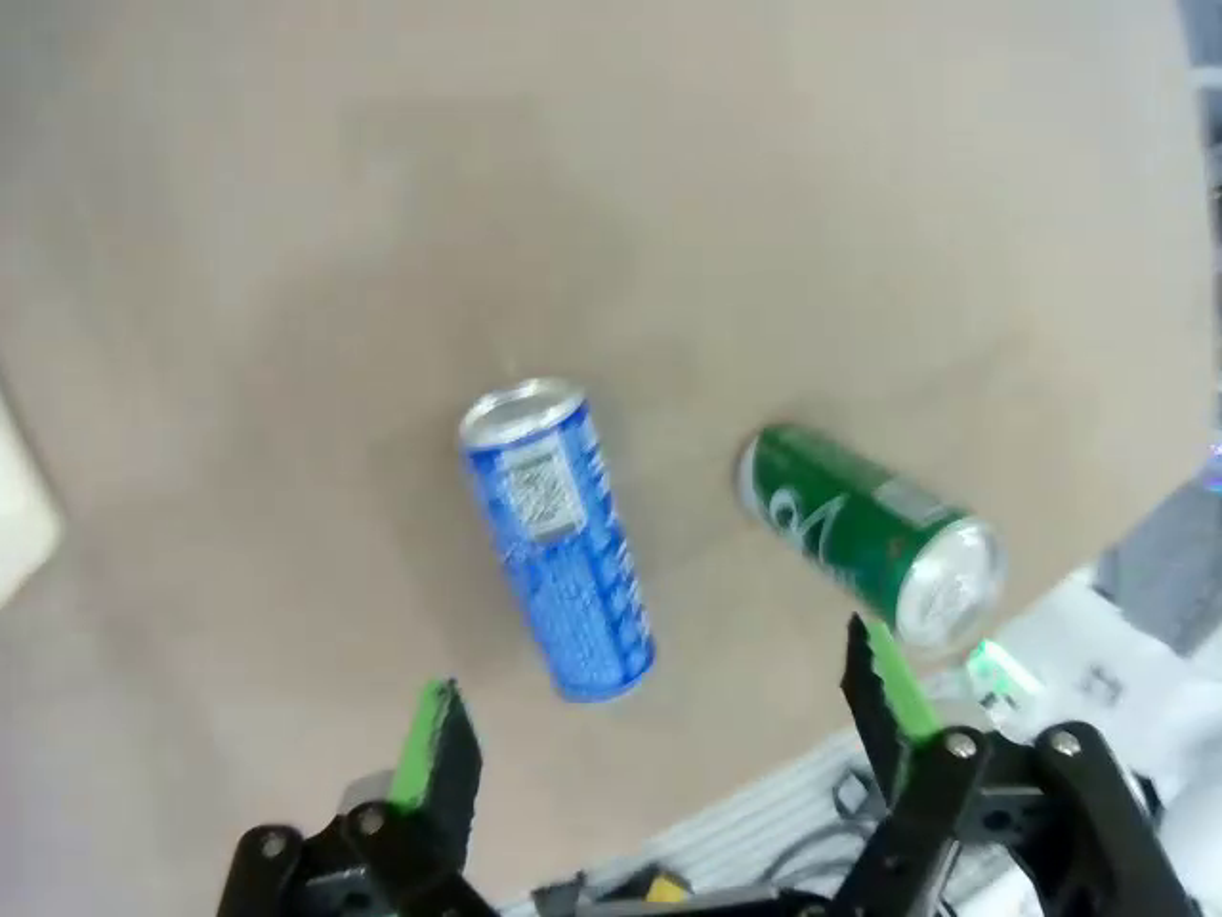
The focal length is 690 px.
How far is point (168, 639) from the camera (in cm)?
27.9
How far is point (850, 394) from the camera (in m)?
0.347
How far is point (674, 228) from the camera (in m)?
0.292
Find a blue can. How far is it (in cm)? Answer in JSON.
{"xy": [558, 541], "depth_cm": 26.7}
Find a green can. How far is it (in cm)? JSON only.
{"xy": [873, 541], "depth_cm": 24.0}
